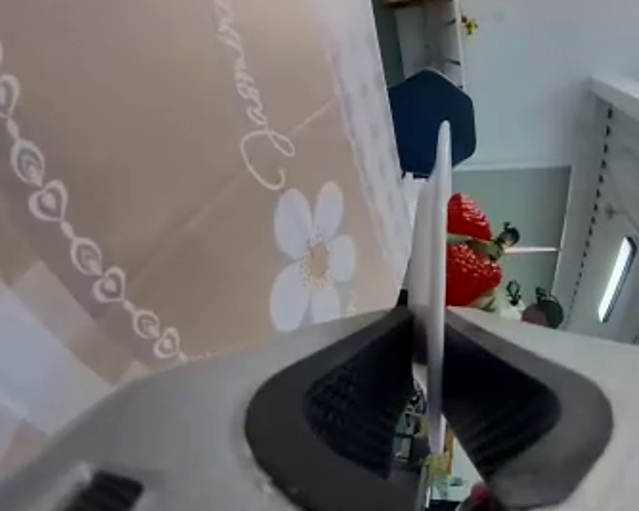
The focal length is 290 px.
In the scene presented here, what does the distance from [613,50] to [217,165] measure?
4182 millimetres

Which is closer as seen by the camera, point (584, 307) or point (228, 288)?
point (228, 288)

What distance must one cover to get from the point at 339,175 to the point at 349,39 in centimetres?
20.4

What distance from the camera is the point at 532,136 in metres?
2.786

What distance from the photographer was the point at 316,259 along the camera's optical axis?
1.089 ft

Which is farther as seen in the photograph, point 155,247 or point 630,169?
point 630,169

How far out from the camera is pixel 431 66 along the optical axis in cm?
269.9

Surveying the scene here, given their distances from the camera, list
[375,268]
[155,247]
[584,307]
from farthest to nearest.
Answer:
[584,307]
[375,268]
[155,247]

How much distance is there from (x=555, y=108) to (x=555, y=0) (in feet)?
4.452

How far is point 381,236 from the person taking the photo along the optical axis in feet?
1.625

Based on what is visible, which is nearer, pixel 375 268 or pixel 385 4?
pixel 375 268

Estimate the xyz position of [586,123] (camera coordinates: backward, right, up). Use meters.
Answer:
(-2.314, 3.288, 1.511)

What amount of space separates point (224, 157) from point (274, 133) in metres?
0.063

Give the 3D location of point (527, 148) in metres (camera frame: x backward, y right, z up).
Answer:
(-2.924, 2.673, 1.312)

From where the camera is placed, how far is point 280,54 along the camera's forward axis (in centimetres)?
24.2

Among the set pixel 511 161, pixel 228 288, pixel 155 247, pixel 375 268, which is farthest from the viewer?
pixel 511 161

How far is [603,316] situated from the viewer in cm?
237.1

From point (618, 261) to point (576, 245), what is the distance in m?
1.884

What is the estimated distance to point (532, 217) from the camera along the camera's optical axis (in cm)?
353.8

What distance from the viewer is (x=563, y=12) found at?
5.345 feet

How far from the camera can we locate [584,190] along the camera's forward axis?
289.1 centimetres

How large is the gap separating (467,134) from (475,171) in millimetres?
2969

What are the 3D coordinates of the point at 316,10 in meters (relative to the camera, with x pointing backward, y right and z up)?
(-0.270, -0.024, 0.280)
